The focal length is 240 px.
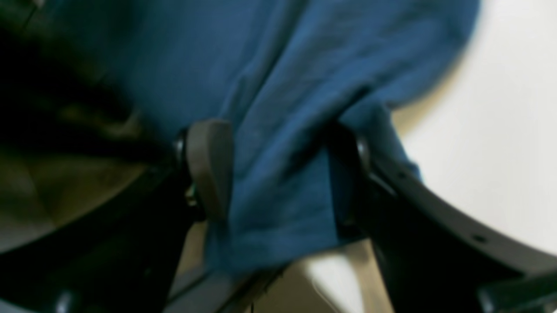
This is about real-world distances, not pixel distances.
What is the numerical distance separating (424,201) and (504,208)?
0.075 m

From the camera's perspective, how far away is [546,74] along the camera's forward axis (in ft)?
0.342

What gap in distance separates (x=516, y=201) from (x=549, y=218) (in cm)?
1.2

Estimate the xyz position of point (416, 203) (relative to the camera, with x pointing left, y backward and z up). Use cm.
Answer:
(-3.6, -6.3, -1.2)

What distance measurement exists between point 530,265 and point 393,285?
3.8 cm

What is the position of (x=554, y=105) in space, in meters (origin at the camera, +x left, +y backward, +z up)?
(-0.121, -0.102, 0.023)

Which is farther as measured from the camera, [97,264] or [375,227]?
[375,227]

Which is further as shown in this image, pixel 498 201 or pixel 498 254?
pixel 498 201

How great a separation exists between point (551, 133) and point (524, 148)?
1.2 cm

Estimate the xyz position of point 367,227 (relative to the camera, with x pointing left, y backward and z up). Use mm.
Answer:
(-31, -84, -25)

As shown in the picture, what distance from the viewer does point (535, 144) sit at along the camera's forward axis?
10.3cm

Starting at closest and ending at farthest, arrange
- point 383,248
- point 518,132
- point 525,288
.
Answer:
point 525,288 → point 383,248 → point 518,132

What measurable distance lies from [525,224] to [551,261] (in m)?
0.078

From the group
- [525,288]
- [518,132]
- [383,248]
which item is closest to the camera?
[525,288]

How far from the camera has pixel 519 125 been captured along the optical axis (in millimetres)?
105

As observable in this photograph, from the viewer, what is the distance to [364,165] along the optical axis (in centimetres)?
8.1

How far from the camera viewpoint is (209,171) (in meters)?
0.084

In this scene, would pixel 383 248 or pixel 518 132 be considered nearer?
pixel 383 248

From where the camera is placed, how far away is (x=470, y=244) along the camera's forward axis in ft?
0.161

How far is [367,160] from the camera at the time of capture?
0.269ft

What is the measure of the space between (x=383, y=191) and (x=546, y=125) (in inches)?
3.65

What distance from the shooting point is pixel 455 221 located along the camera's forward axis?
0.187 ft

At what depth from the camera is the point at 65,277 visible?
4.5 cm
